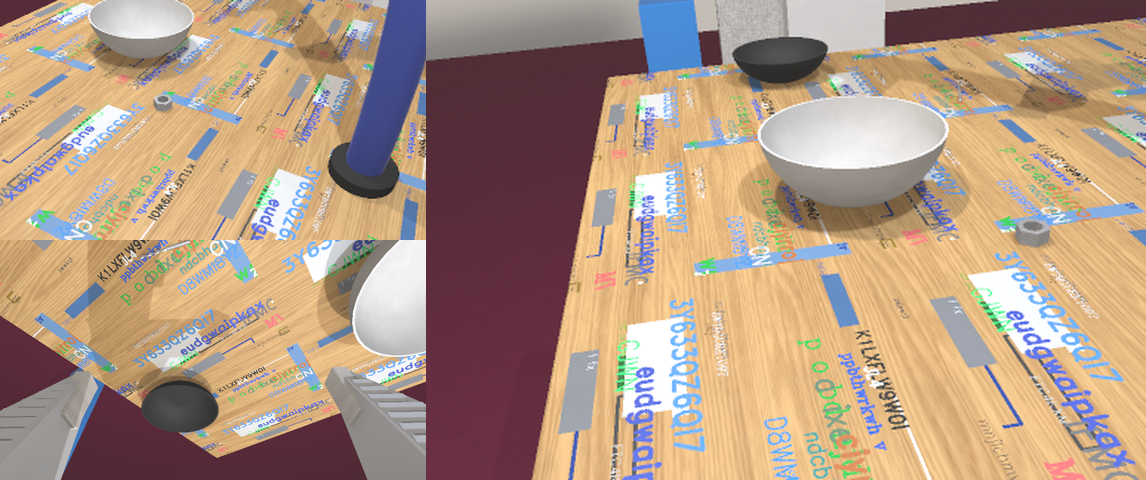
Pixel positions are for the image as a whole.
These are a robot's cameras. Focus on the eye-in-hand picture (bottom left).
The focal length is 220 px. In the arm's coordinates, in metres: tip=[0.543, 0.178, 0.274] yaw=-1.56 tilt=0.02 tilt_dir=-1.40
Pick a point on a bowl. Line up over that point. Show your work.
Bowl: at (397, 294)
Spot straight below the gripper: (204, 250)
Gap right in the picture ≈ 0.274 m
Gap up in the picture ≈ -0.066 m
Picture right, in the arm's axes = (cos(yaw), sin(yaw)) = (cos(-1.56), sin(-1.56)) = (0.011, -1.000)
Picture up, in the arm's axes = (-sin(yaw), cos(yaw)) = (1.000, 0.011)
Move = gap right × picture right + gap up × picture up = 0.274 × (0.011, -1.000) + (-0.066) × (1.000, 0.011) = (-0.063, -0.275) m
Target = tip + move = (0.543, 0.178) + (-0.063, -0.275) = (0.480, -0.097) m
Length of the move = √((-0.063)² + (-0.275)²) = 0.282 m
Already lined up (within 0.02 m)? 0.282 ≥ 0.02, so no
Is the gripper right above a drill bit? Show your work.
Drill bit: at (166, 248)
Spot straight below the gripper: (204, 250)
Gap right in the picture ≈ -0.046 m
Gap up in the picture ≈ 0.004 m
Picture right, in the arm's axes = (cos(yaw), sin(yaw)) = (cos(-1.56), sin(-1.56)) = (0.011, -1.000)
Picture up, in the arm's axes = (-sin(yaw), cos(yaw)) = (1.000, 0.011)
Move = gap right × picture right + gap up × picture up = -0.046 × (0.011, -1.000) + 0.004 × (1.000, 0.011) = (0.003, 0.046) m
Target = tip + move = (0.543, 0.178) + (0.003, 0.046) = (0.546, 0.224) m
Length of the move = √(0.003² + 0.046²) = 0.046 m
Lined up (within 0.02 m)? 0.046 ≥ 0.02, so no
